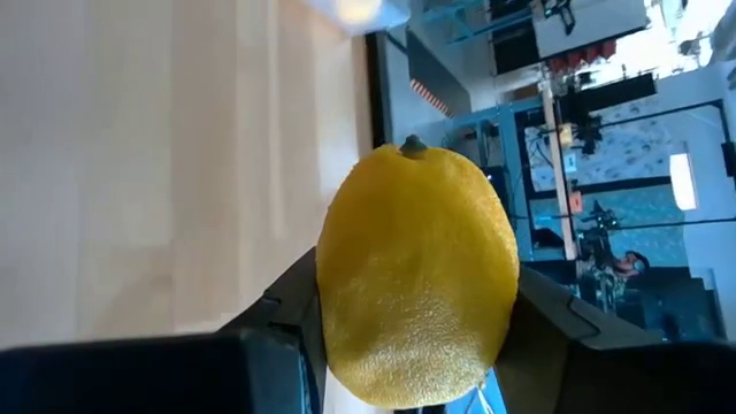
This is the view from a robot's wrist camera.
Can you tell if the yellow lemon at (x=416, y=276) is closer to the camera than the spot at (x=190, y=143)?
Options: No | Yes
Yes
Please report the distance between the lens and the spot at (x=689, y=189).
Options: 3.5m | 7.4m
3.5m
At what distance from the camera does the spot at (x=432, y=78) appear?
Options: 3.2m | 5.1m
3.2m
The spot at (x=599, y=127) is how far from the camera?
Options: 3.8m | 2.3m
3.8m
